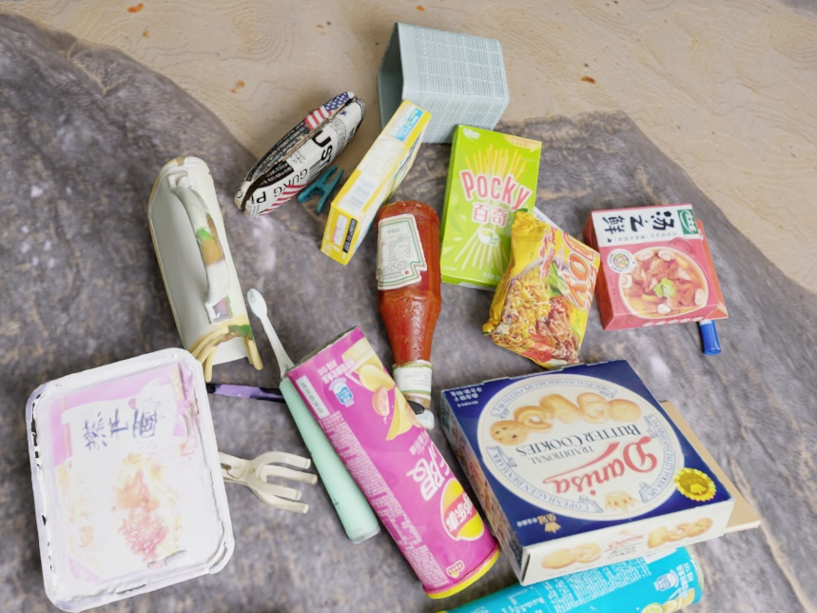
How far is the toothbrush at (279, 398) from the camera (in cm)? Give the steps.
Opposite edges: (206, 388), (425, 409)
Actual size parallel to the image plane ≈ 18.4 cm
Size in pixels = √((425 - 206)² + (409 - 388)²) = 220 px
Focal length ≈ 870 px
Distance = focal length × actual size / size in pixels = 870 × 18.4 / 220 = 72.8 cm
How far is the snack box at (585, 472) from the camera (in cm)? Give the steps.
Opposite edges: (490, 527), (718, 472)
Actual size parallel to the image plane ≈ 19.2 cm
Size in pixels = √((718 - 490)² + (527 - 472)²) = 235 px
Distance = focal length × actual size / size in pixels = 870 × 19.2 / 235 = 71.1 cm
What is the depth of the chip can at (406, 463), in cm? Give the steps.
Opposite edges: (320, 348), (472, 583)
Actual size parallel to the image plane ≈ 21.9 cm
Size in pixels = √((472 - 320)² + (583 - 348)²) = 280 px
Distance = focal length × actual size / size in pixels = 870 × 21.9 / 280 = 68.0 cm
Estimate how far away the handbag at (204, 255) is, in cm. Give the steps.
Opposite edges: (170, 160), (225, 363)
Actual size parallel to the image plane ≈ 16.6 cm
Size in pixels = √((225 - 170)² + (363 - 160)²) = 210 px
Distance = focal length × actual size / size in pixels = 870 × 16.6 / 210 = 68.8 cm
